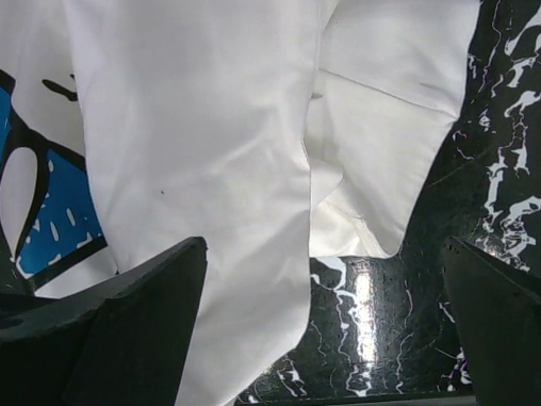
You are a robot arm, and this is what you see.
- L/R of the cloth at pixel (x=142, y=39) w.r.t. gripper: left
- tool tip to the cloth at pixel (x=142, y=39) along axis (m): 0.09
